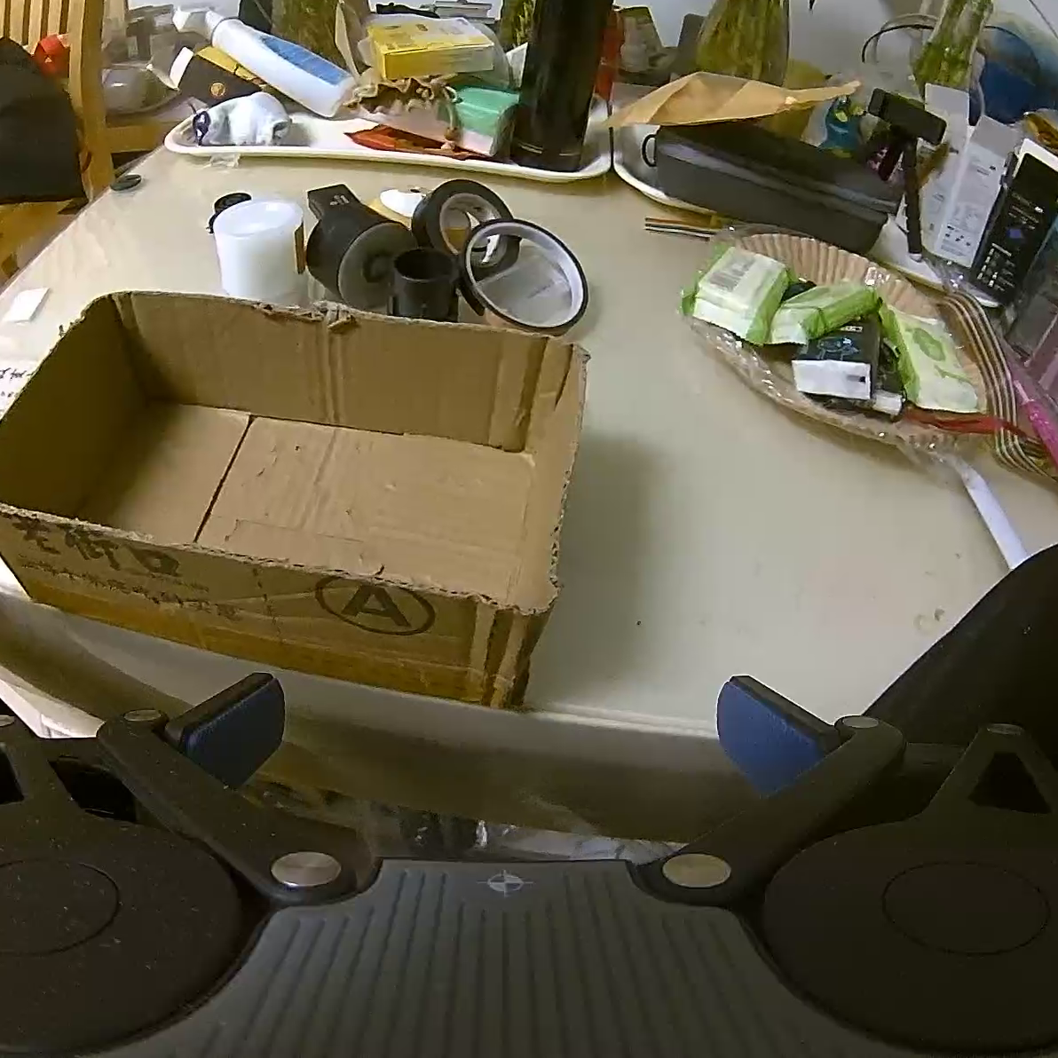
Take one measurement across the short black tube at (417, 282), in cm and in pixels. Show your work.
Physical size ≈ 3.5 cm
Opposite edges: (391, 280), (456, 285)
Apparent size = √((456 − 391)² + (285 − 280)²) = 65 px
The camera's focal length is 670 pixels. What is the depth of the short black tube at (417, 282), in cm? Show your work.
Depth = focal length × physical size / apparent size = 670 × 3.5 / 65 = 36.1 cm
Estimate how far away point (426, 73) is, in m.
0.473
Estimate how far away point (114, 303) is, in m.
0.268
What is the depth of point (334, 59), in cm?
58.2
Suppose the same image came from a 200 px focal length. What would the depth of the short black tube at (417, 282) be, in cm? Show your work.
Depth = focal length × physical size / apparent size = 200 × 3.5 / 65 = 10.8 cm
